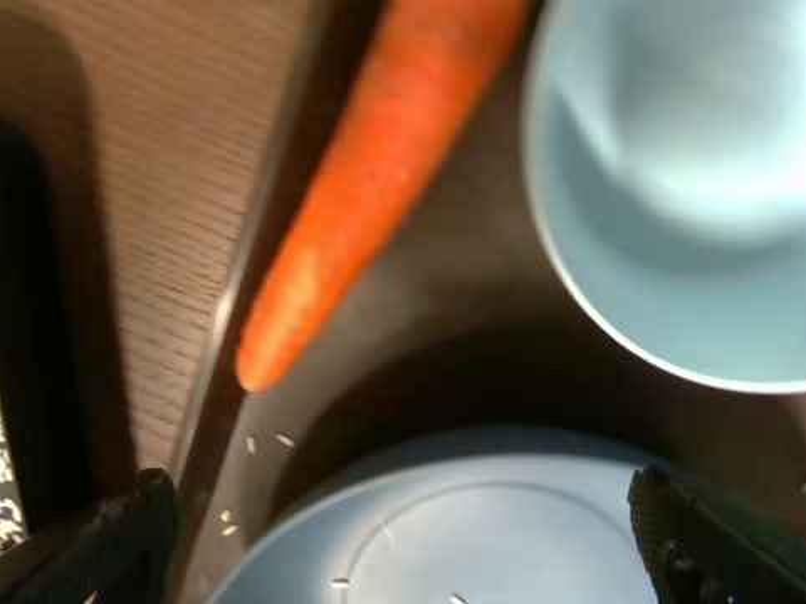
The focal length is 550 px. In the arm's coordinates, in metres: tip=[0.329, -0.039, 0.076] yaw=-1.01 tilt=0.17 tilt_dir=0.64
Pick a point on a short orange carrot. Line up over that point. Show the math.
Short orange carrot: at (444, 41)
Where the gripper would land: (406, 333)
Error right in the picture: about 0.008 m
Error up in the picture: about 0.081 m
Picture right, in the arm's axes = (cos(yaw), sin(yaw)) = (cos(-1.01), sin(-1.01)) = (0.532, -0.847)
Picture up, in the arm's axes = (-sin(yaw), cos(yaw)) = (0.847, 0.532)
Move = error right * picture right + error up * picture up = 0.008 * (0.532, -0.847) + 0.081 * (0.847, 0.532) = (0.073, 0.036) m
Target = tip + move = (0.329, -0.039) + (0.073, 0.036) = (0.402, -0.003) m
Length of the move = sqrt(0.073^2 + 0.036^2) = 0.081 m
Already lined up (within 0.02 m)? 0.081 >= 0.02, so no
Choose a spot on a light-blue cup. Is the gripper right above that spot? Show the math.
Light-blue cup: at (731, 161)
Where the gripper would land: (406, 333)
Error right in the picture: about 0.093 m
Error up in the picture: about 0.055 m
Picture right, in the arm's axes = (cos(yaw), sin(yaw)) = (cos(-1.01), sin(-1.01)) = (0.532, -0.847)
Picture up, in the arm's axes = (-sin(yaw), cos(yaw)) = (0.847, 0.532)
Move = error right * picture right + error up * picture up = 0.093 * (0.532, -0.847) + 0.055 * (0.847, 0.532) = (0.096, -0.050) m
Target = tip + move = (0.329, -0.039) + (0.096, -0.050) = (0.425, -0.089) m
Length of the move = sqrt(0.096^2 + (-0.050)^2) = 0.108 m
Lined up (within 0.02 m)? 0.108 >= 0.02, so no
